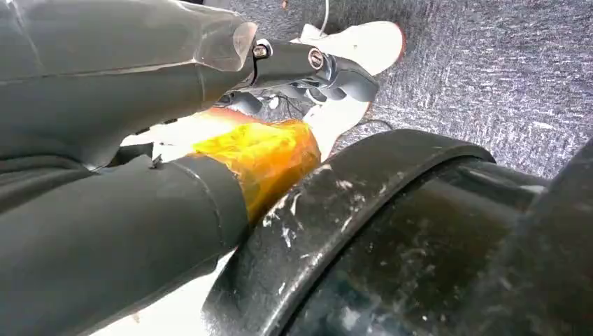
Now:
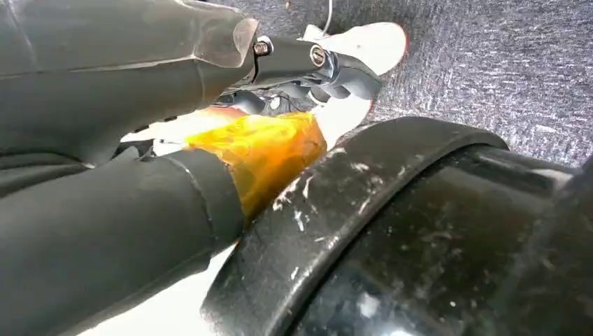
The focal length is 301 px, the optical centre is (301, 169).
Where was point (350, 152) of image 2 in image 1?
[336, 170]
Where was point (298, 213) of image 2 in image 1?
[286, 230]
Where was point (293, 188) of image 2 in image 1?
[281, 205]
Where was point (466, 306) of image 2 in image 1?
[436, 320]
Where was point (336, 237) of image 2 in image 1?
[320, 254]
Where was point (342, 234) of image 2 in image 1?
[325, 251]
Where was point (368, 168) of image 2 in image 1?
[352, 185]
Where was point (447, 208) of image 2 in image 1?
[424, 225]
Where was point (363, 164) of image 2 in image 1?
[347, 182]
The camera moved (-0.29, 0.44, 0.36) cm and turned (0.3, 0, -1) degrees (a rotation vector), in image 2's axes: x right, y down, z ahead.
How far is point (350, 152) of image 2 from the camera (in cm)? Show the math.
Match in image 1: (336, 170)
Lens distortion: small
Corrected for the turn = (336, 170) rotated by (-0.3, 0, 1) degrees = (336, 172)
Disparity in y = 172 − 152 = 20 px
Pixels from centre = 172 − 169 = 3 px
Depth = (focal length × move down − pixels from centre × move ahead) ÷ disparity = (301 × 0.44 − 3 × 0.36) ÷ 20 = (132.44 − 1.08) ÷ 20 = 131.36 ÷ 20 = 6.6 cm
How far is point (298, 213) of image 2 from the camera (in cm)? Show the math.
Match in image 1: (286, 230)
Lens distortion: small
Corrected for the turn = (286, 230) rotated by (-0.3, 0, 1) degrees = (285, 231)
Disparity in y = 231 − 213 = 18 px
Pixels from centre = 231 − 169 = 62 px
Depth = (focal length × move down − pixels from centre × move ahead) ÷ disparity = (301 × 0.44 − 62 × 0.36) ÷ 18 = (132.44 − 22.32) ÷ 18 = 110.12 ÷ 18 = 6.1 cm
